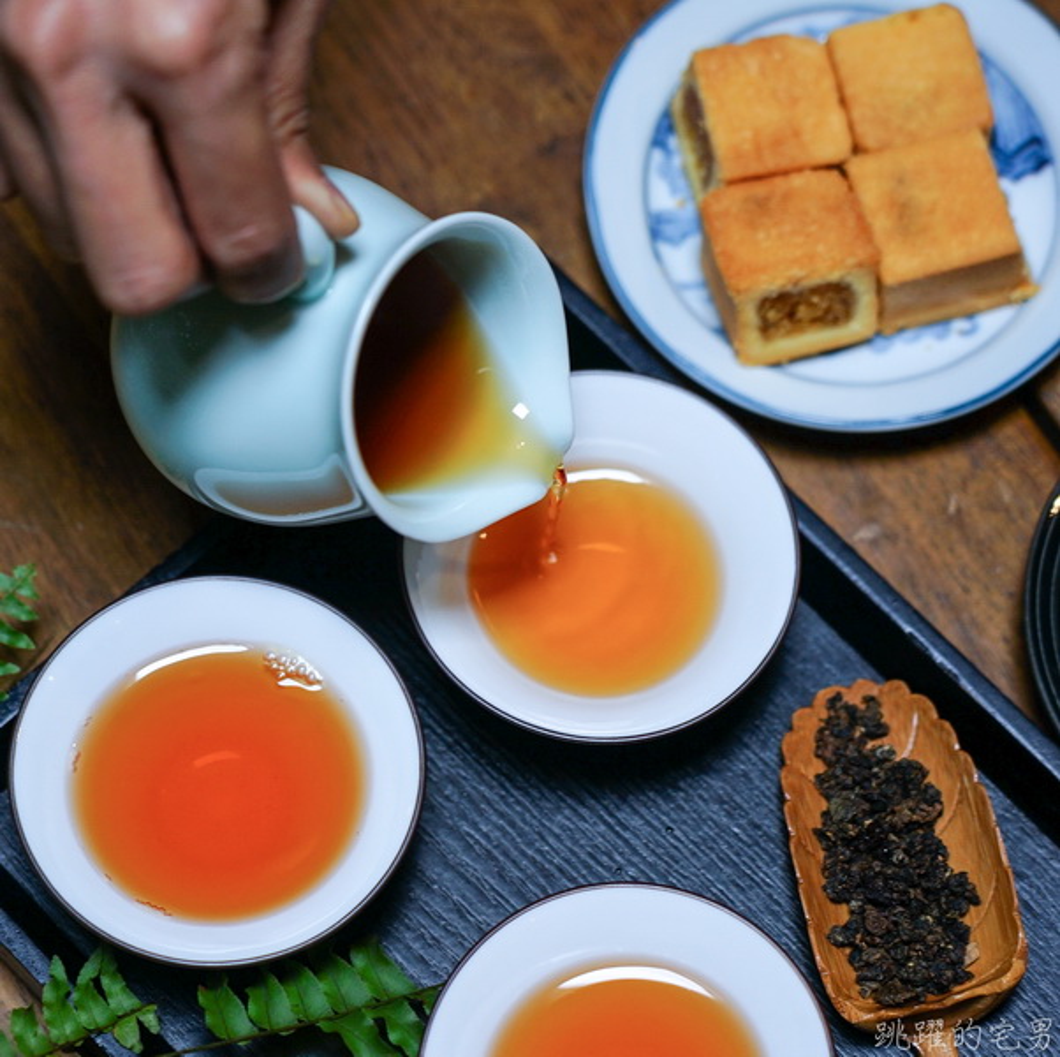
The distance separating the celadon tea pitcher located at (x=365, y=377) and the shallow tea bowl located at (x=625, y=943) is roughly 13.4 centimeters.
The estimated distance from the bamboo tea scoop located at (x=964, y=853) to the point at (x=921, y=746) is 2.6 centimeters.
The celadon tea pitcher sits 42.4 centimeters from the camera.
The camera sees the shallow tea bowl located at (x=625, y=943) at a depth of 46.1 centimeters.
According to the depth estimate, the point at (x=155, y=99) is 34.8 centimeters from the camera.
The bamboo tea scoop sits 48.0 centimeters from the camera.
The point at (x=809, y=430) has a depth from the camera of 51.1 centimeters.
